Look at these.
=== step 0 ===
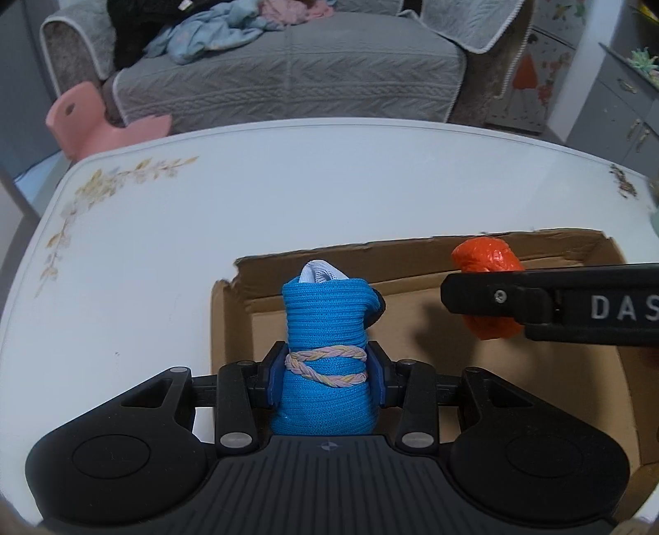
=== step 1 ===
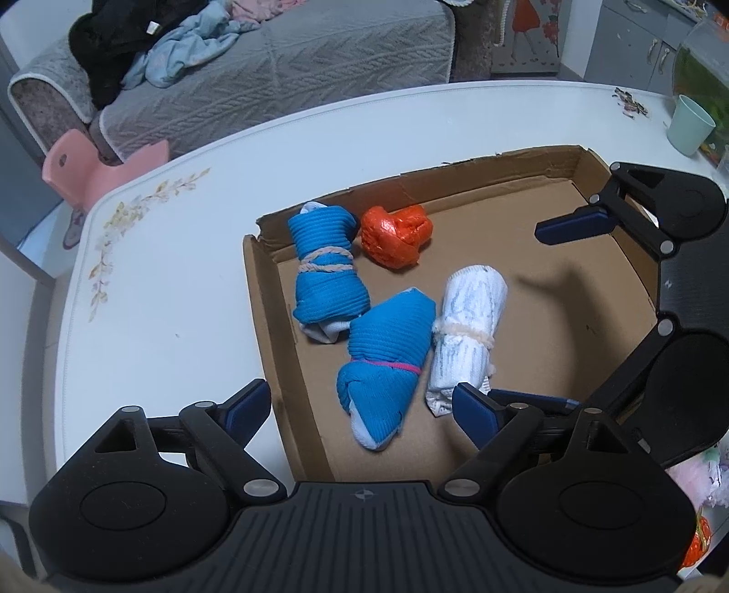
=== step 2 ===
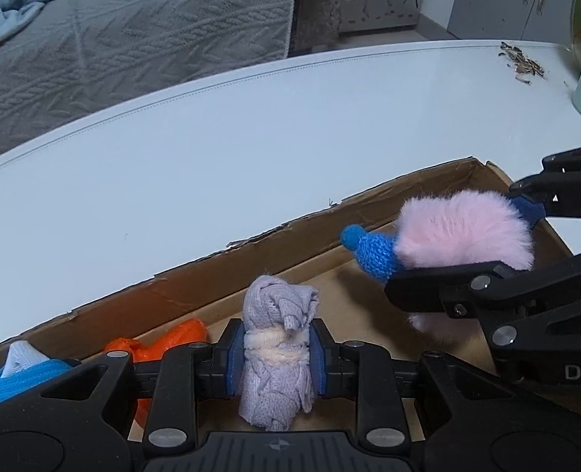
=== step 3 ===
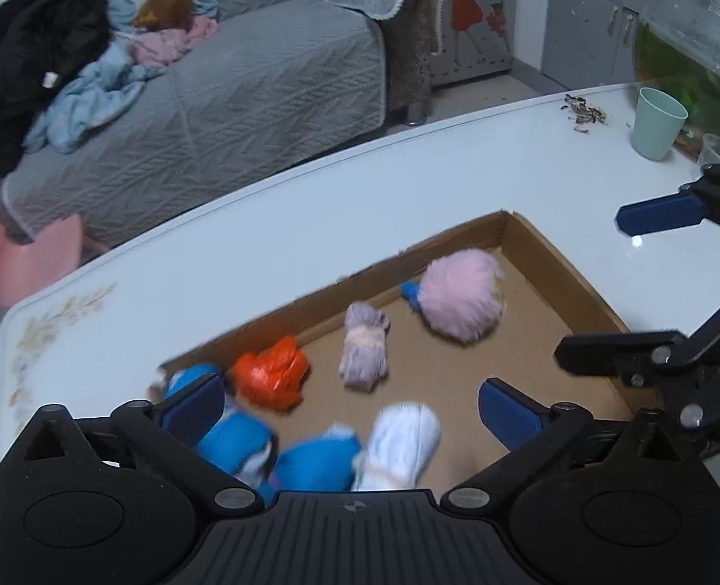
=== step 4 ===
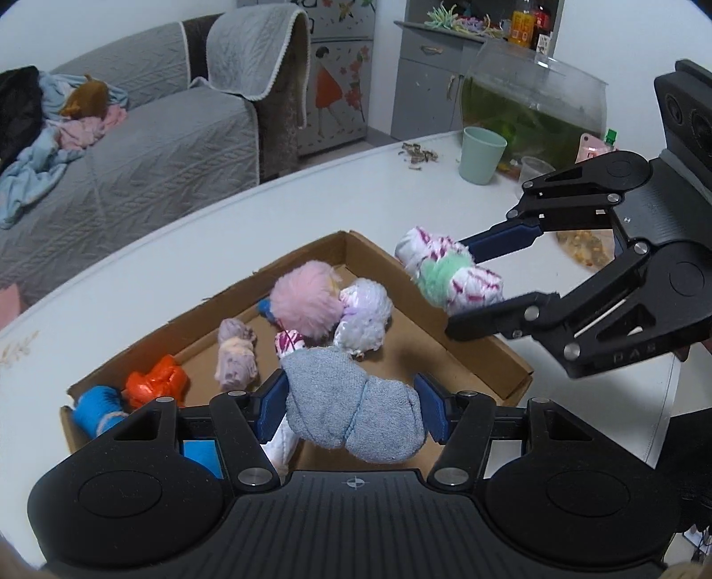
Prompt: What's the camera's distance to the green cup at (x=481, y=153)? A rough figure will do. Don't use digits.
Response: seventeen inches

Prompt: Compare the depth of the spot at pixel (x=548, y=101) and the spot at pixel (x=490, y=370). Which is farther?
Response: the spot at pixel (x=548, y=101)

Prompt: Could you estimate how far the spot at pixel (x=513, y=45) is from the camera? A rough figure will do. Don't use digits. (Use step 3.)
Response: forty-one inches

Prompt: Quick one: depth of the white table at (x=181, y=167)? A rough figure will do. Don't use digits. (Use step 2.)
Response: ten inches

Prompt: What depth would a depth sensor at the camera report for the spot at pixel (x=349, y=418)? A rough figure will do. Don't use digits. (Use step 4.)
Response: six inches

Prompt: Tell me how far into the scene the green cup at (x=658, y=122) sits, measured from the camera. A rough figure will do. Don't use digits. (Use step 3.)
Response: fourteen inches

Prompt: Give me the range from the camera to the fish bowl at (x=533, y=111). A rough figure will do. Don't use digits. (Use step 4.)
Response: sixteen inches

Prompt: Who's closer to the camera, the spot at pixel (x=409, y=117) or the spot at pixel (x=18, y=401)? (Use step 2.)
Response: the spot at pixel (x=18, y=401)

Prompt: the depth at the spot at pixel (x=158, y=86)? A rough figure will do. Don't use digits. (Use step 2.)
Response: twenty-eight inches

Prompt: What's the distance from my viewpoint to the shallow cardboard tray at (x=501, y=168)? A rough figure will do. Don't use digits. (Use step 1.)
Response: ten inches

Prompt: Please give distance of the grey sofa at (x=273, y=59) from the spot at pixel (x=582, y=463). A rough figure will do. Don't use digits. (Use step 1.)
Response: thirty-five inches

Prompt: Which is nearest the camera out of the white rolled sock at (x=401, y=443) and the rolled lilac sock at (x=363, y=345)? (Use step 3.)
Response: the white rolled sock

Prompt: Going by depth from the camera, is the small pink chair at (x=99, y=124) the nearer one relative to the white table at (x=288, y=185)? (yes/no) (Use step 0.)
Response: no

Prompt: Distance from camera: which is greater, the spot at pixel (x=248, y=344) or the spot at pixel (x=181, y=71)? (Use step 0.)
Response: the spot at pixel (x=181, y=71)

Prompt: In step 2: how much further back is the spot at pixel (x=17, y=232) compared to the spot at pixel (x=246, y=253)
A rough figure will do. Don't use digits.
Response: two inches

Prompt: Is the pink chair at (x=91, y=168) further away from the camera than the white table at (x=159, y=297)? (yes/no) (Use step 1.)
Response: yes

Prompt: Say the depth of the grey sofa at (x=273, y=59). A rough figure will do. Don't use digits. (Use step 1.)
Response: twenty-four inches

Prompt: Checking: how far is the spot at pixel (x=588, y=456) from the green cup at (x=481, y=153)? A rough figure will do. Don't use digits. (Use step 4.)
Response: nineteen inches

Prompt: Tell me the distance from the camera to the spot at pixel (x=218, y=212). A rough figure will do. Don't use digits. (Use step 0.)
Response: ten inches

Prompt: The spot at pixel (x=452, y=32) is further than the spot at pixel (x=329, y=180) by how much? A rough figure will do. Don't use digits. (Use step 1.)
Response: thirteen inches

